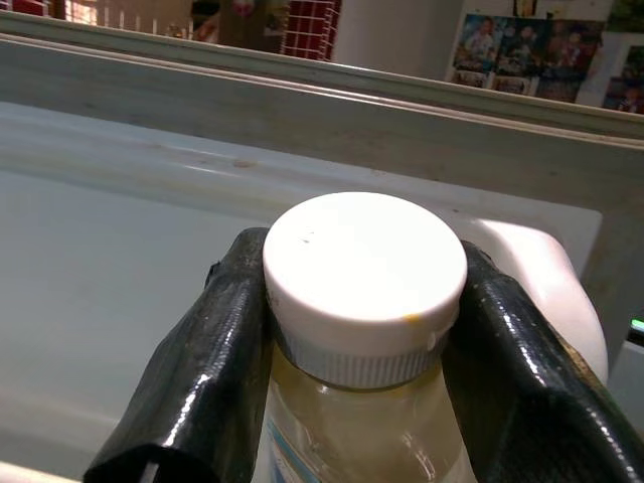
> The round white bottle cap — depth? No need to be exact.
About 7 cm.
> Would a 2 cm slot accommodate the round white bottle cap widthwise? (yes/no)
no
